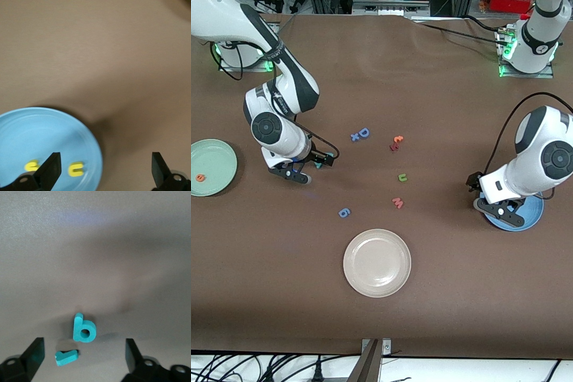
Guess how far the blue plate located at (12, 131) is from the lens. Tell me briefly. About 23.7 cm from the camera.
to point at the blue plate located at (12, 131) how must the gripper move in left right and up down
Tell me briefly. Adjust 15.2 cm to the left and 0.2 cm up.
